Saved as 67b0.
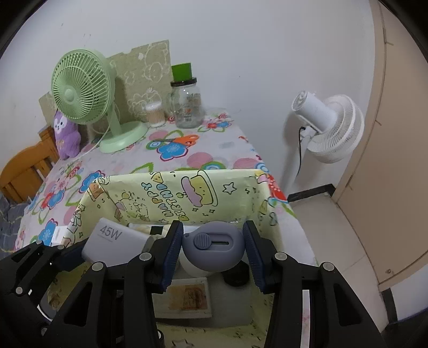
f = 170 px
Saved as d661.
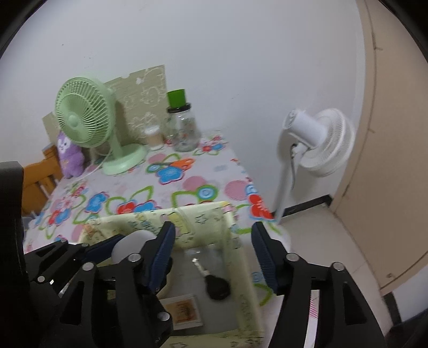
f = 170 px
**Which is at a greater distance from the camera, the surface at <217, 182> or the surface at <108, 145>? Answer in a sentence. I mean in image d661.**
The farther one is the surface at <108, 145>.

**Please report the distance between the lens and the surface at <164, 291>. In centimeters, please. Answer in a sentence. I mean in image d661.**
It's roughly 18.0cm from the lens.

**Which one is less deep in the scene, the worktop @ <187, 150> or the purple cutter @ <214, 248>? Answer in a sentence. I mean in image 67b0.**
It looks like the purple cutter is nearer.

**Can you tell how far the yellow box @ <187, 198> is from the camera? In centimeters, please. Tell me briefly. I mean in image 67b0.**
Roughly 17.4cm.

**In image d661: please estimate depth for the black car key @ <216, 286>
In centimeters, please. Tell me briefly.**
Depth: 18.0cm.

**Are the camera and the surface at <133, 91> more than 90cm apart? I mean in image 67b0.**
No

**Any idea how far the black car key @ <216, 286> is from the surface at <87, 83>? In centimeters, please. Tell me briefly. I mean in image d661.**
Roughly 47.7cm.

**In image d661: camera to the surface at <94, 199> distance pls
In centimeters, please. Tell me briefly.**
Approximately 36.7cm.

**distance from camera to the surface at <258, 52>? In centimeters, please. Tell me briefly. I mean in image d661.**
Close to 44.5cm.

